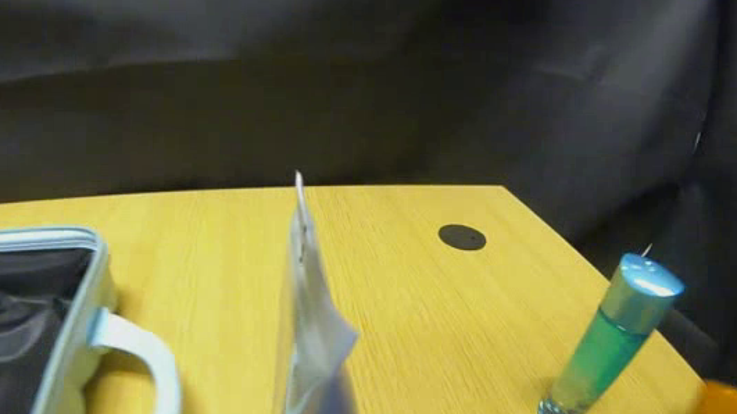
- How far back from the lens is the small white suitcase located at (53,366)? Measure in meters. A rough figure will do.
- around 0.17 m
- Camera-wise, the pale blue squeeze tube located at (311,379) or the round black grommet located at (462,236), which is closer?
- the pale blue squeeze tube
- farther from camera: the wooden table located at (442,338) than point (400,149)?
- nope
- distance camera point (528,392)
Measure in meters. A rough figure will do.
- around 0.27 m
